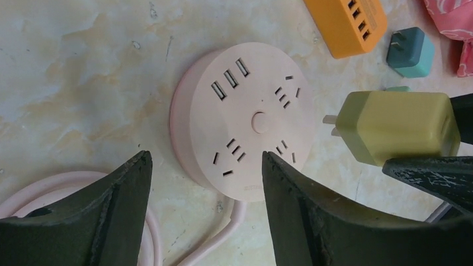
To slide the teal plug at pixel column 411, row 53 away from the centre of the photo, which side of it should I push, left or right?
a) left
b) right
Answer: a) left
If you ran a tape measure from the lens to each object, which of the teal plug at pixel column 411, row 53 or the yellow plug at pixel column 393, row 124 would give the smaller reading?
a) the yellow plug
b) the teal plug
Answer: a) the yellow plug
